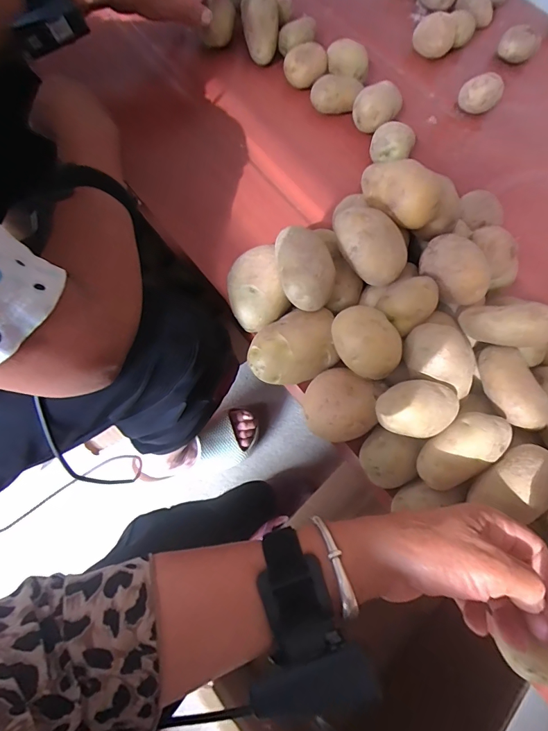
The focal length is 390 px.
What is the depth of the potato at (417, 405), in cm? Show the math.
Edges: (375, 408), (459, 408)
Actual size ≈ 6.4 cm
Size in the image = 459 - 375 = 84 px
Distance = focal length · actual size / size in the image = 390 · 6.4 / 84 = 29.7 cm
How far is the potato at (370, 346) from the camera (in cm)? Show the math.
Edges: (366, 306), (366, 379)
Actual size ≈ 5.8 cm
Size in the image = 379 - 306 = 73 px
Distance = focal length · actual size / size in the image = 390 · 5.8 / 73 = 31.0 cm
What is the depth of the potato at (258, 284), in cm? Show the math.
Edges: (245, 252), (266, 325)
Actual size ≈ 7.3 cm
Size in the image = √((266 - 245)² + (325 - 252)²) = 76 px
Distance = focal length · actual size / size in the image = 390 · 7.3 / 76 = 37.5 cm
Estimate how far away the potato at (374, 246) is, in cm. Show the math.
Edges: (343, 209), (395, 280)
Actual size ≈ 8.0 cm
Size in the image = √((395 - 343)² + (280 - 209)²) = 88 px
Distance = focal length · actual size / size in the image = 390 · 8.0 / 88 = 35.5 cm
